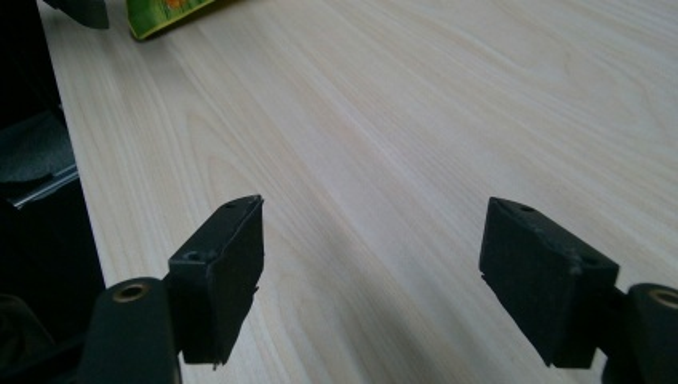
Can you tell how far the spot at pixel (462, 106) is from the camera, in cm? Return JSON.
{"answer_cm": 17.5}

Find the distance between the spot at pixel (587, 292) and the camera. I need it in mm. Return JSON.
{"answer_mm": 65}

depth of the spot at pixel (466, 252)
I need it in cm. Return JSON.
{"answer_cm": 13.7}

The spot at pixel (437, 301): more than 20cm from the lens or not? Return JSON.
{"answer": false}

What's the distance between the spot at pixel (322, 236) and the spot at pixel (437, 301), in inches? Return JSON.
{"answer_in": 2.1}

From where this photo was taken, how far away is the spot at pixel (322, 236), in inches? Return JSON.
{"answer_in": 5.9}

